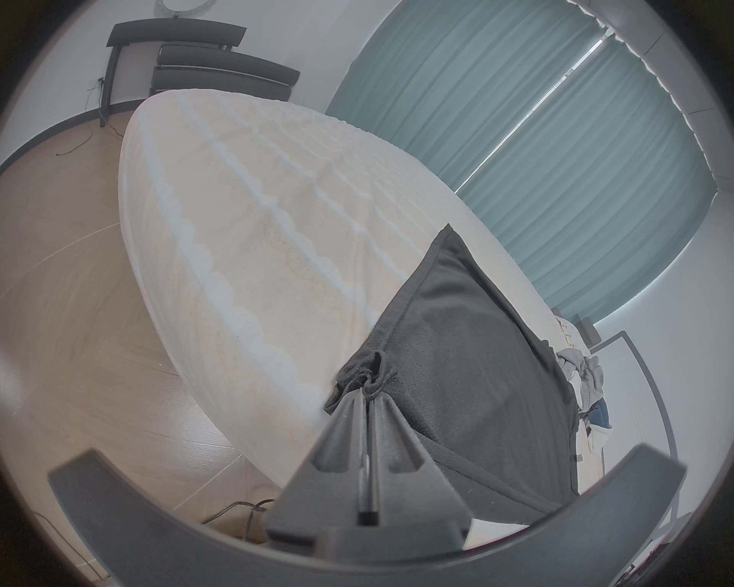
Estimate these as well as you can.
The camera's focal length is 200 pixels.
From the viewpoint of this photo, the surface at (343, 204) is 8.7 in away.
Behind the surface at (211, 163), at a greater camera distance, sits the surface at (489, 377), by 1.9 in.
The distance from the camera to the surface at (293, 442) comes out to 3.6 in.
In camera coordinates, the surface at (295, 296) has a depth of 5.0 in.
The depth of the surface at (190, 261) is 4.0 in.
In camera coordinates, the surface at (220, 248) has a depth of 4.5 in.
